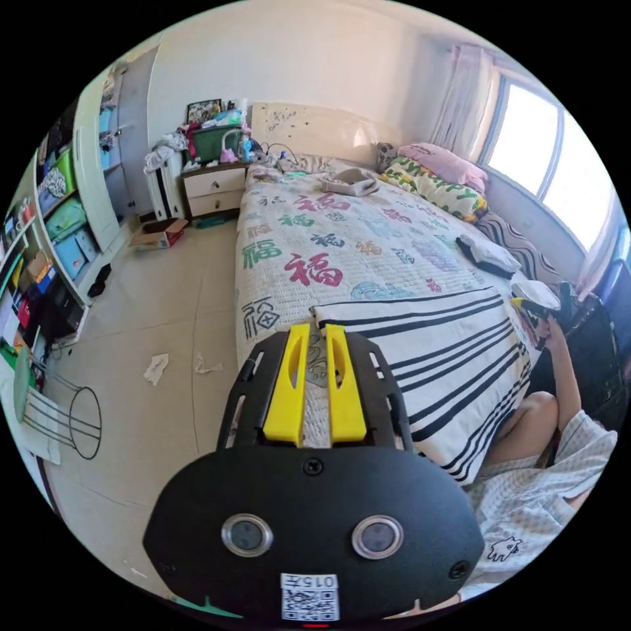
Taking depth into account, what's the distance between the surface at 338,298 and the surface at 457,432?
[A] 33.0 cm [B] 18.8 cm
A
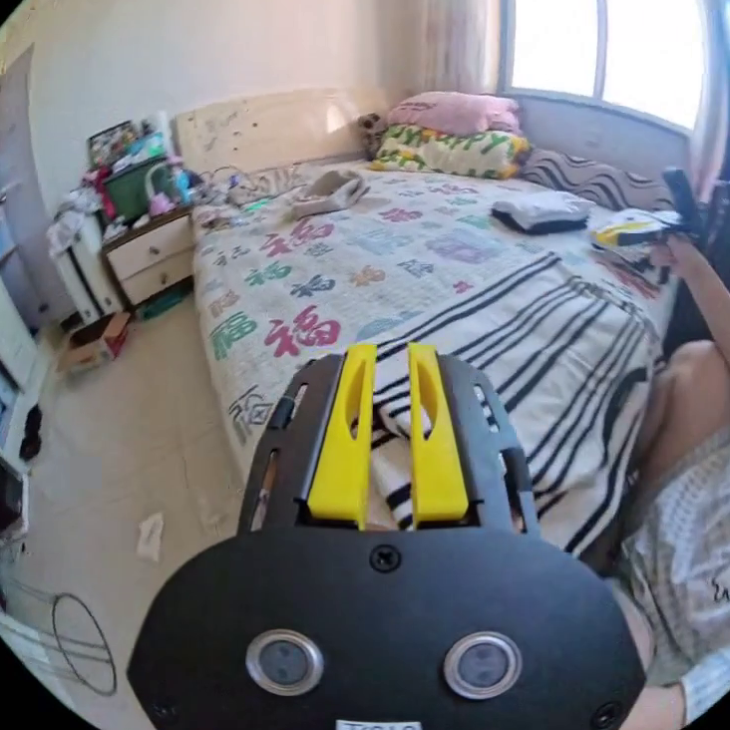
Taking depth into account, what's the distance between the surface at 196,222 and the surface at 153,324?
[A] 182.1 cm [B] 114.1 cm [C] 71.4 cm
C
